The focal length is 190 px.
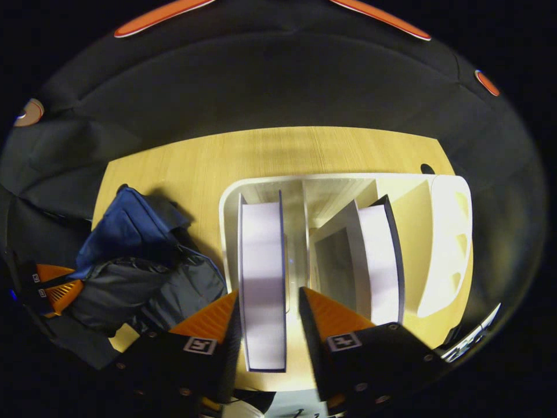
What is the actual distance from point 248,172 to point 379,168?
32.7 centimetres

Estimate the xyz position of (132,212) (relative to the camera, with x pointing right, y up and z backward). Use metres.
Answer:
(-0.273, -0.005, -0.273)

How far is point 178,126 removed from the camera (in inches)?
13.05

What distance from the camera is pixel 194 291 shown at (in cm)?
28.2

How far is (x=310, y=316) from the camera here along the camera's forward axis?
97 mm

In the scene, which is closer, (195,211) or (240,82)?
(240,82)

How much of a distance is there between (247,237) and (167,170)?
1.300 ft

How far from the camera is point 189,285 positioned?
0.283 meters

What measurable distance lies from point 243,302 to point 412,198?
0.261 meters

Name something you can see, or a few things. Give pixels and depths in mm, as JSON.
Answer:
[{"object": "upright book", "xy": [263, 273], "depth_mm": 120}, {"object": "pale wood-grain bench", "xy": [263, 151], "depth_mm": 423}]

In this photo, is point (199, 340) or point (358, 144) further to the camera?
point (358, 144)

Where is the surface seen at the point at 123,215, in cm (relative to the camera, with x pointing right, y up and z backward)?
(-29.6, -1.2, -26.8)

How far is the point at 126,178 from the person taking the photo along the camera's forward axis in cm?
39.4

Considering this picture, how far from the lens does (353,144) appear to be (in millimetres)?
432

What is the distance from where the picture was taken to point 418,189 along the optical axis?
206 mm

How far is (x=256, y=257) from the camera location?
0.408 feet

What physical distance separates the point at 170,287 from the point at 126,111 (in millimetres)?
387

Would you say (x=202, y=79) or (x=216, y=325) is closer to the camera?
(x=216, y=325)
